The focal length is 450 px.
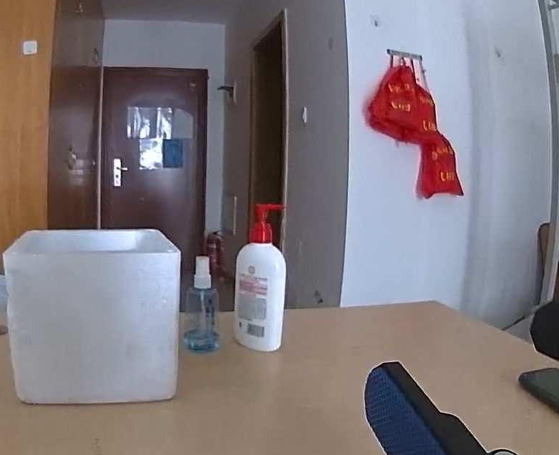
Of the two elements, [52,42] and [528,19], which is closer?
[52,42]

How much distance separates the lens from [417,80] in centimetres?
198.3

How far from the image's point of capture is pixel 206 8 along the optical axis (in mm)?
3778

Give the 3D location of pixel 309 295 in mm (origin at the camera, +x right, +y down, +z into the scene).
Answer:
(163, 349, 2325)

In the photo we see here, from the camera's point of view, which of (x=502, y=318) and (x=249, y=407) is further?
(x=502, y=318)

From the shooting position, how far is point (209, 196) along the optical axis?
438.0 centimetres

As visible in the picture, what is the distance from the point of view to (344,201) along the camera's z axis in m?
1.979

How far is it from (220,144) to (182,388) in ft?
13.269

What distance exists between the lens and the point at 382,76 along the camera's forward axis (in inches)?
76.33

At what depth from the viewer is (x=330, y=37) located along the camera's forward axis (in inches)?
80.18

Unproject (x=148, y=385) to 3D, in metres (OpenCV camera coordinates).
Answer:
(-0.129, 0.163, 0.426)

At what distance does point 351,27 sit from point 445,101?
59.3cm

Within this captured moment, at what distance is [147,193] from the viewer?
4174mm

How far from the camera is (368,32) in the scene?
1.900m

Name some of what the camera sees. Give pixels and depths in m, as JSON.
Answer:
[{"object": "box", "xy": [93, 318], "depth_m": 0.396}, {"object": "pump bottle", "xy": [260, 287], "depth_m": 0.591}, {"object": "small spray bottle", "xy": [201, 305], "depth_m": 0.579}]

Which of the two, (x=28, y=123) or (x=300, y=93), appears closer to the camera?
(x=28, y=123)

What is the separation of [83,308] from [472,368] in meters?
0.503

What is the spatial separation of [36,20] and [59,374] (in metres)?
1.727
